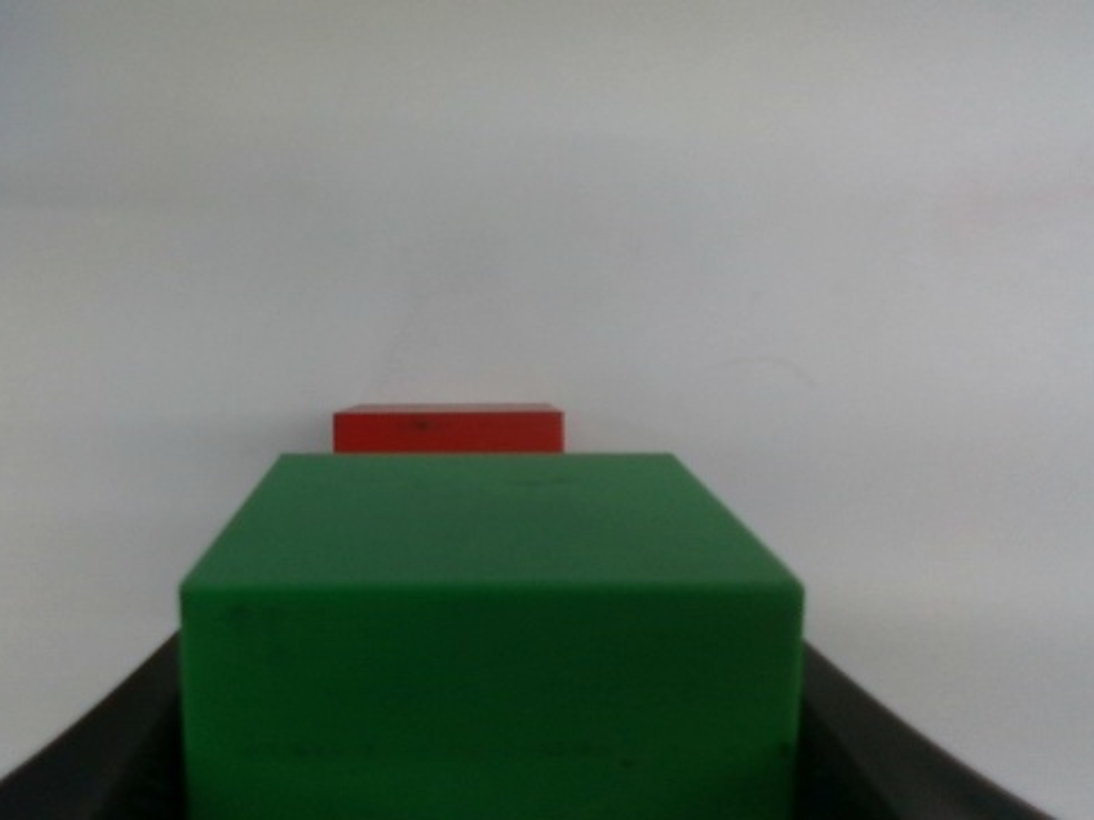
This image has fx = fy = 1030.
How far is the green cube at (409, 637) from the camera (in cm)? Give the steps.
Physical span ~ 5.2 cm
Endpoints: (183, 637), (801, 637)
Apparent span = 801 - 183 = 618 px
Distance = focal length * physical span / apparent span = 1030 * 5.2 / 618 = 8.7 cm
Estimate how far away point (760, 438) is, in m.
0.256
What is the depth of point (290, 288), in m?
0.255
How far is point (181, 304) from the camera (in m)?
0.255
